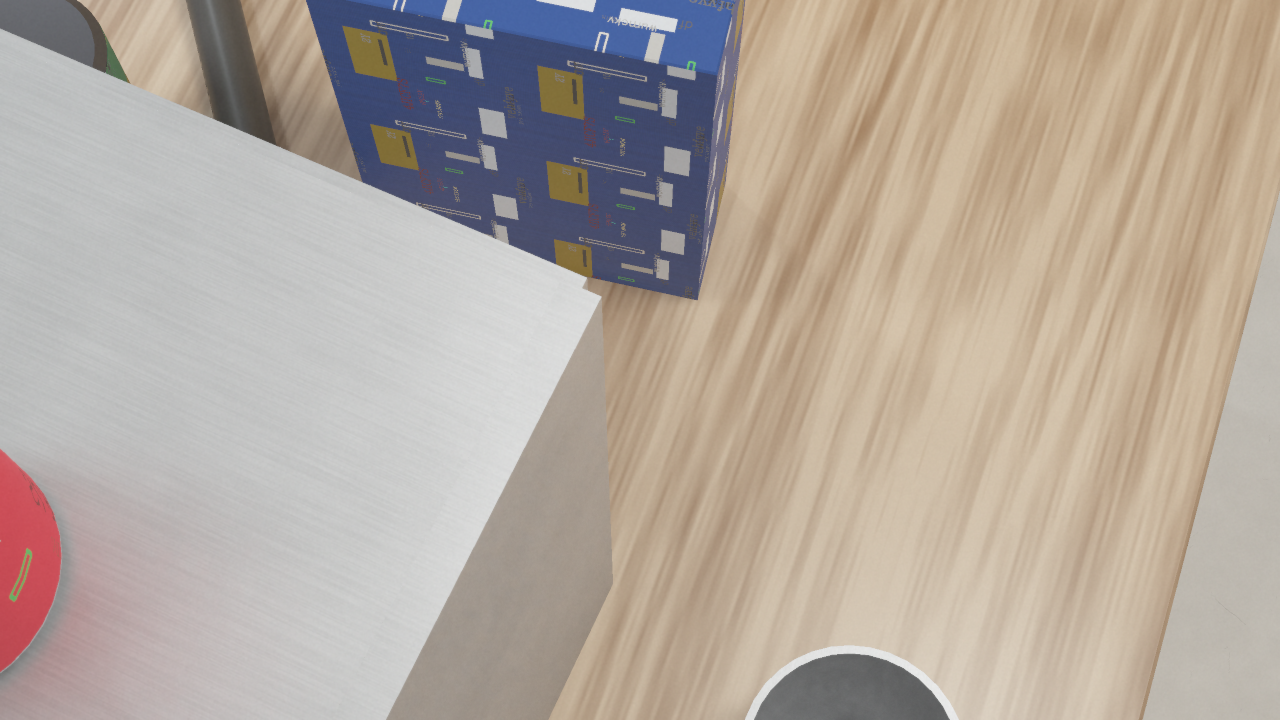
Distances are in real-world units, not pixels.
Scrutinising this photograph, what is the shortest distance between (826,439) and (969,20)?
228 mm

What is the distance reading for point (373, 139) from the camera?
722mm

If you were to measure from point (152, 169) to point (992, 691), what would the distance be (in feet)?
1.394

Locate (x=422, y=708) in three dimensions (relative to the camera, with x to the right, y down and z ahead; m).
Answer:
(-0.057, 0.091, 0.461)

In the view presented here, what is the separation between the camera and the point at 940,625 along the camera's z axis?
2.444 ft

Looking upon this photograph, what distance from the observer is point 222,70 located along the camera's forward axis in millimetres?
812

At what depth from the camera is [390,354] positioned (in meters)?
0.458

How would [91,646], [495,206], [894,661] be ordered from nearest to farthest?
[91,646]
[894,661]
[495,206]

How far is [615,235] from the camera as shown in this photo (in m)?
0.754

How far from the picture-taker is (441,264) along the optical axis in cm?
46.8

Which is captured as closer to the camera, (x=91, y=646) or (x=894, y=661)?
(x=91, y=646)

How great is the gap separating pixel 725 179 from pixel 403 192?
15.1 cm

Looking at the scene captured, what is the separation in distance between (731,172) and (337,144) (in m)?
0.186

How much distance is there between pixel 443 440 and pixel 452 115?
26.5 cm

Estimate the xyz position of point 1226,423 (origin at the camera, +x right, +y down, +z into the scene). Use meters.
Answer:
(0.503, 0.055, 1.511)

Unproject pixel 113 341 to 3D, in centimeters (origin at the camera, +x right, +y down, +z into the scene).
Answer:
(-13.7, -0.5, 45.9)

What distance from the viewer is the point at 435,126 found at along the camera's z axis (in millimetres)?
698

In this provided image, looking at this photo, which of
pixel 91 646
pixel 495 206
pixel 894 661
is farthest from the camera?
pixel 495 206

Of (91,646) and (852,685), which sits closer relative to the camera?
(91,646)

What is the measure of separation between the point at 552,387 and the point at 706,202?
267 mm

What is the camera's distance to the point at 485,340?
1.508ft

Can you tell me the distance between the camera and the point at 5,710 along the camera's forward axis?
0.424 m
